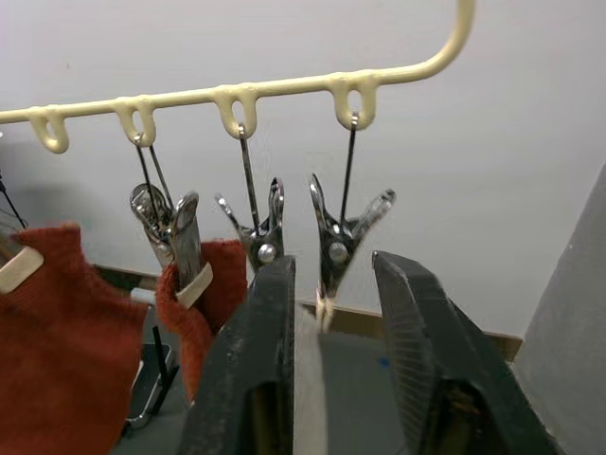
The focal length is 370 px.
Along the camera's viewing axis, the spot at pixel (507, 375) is 6.4 centimeters out.
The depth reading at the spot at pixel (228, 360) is 6.5 centimeters.
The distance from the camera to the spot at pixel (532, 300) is 88.6 centimeters.
